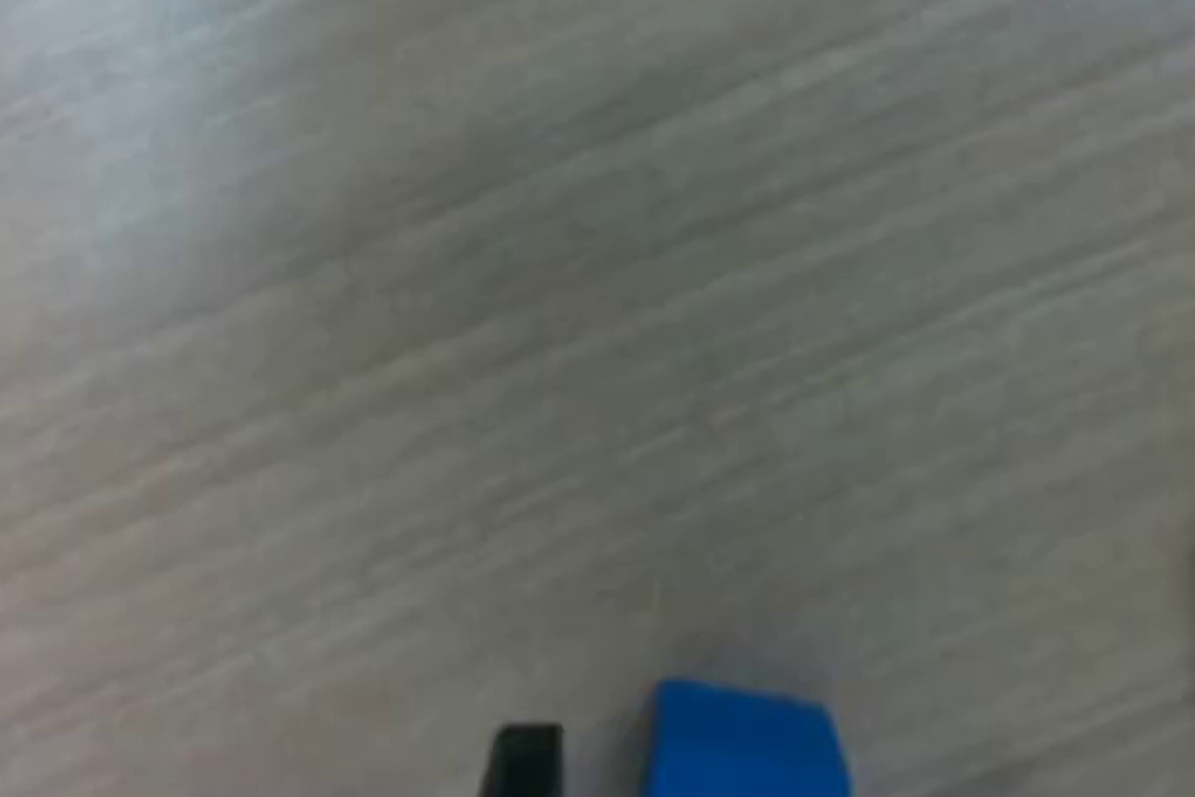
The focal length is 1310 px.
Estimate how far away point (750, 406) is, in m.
0.192
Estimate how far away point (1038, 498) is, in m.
0.193
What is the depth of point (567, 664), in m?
0.194
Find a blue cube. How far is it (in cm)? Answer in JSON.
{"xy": [735, 754], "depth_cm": 16.9}
